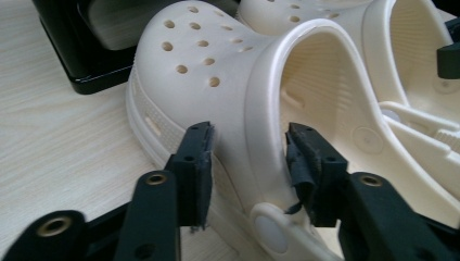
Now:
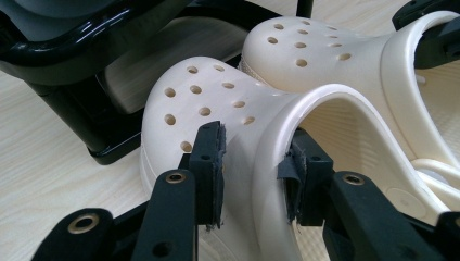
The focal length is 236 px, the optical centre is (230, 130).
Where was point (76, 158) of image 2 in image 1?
[50, 84]
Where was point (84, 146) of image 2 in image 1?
[62, 73]
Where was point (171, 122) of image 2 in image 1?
[167, 46]
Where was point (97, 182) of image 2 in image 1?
[73, 108]
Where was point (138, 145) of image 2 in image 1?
[121, 81]
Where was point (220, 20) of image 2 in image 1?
out of view
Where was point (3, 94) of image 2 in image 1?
out of view
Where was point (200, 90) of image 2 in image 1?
[197, 24]
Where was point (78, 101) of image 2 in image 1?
[68, 14]
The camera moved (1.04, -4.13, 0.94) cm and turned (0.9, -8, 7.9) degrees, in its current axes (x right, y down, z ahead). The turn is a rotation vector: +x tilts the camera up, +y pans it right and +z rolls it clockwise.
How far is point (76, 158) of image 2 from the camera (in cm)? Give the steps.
Match in image 1: (50, 84)
Lens distortion: small
With the camera's turn undone = (50, 84) rotated by (-0.9, 8, -7.9) degrees = (94, 112)
Parallax in y = 112 - 158 = -46 px
Pixels from centre = 112 - 130 = -18 px
Depth = (focal length * move down - pixels from centre * move ahead) / parallax = (236 * (-4.13) - (-18) * 0.94) / (-46) = (-974.68 - (-16.92)) / (-46) = -957.76 / (-46) = 20.8 cm
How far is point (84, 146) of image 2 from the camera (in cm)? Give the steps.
Match in image 1: (62, 73)
Lens distortion: small
With the camera's turn undone = (62, 73) rotated by (-0.9, 8, -7.9) degrees = (102, 101)
Parallax in y = 101 - 146 = -45 px
Pixels from centre = 101 - 130 = -29 px
Depth = (focal length * move down - pixels from centre * move ahead) / parallax = (236 * (-4.13) - (-29) * 0.94) / (-45) = (-974.68 - (-27.26)) / (-45) = -947.42 / (-45) = 21.1 cm
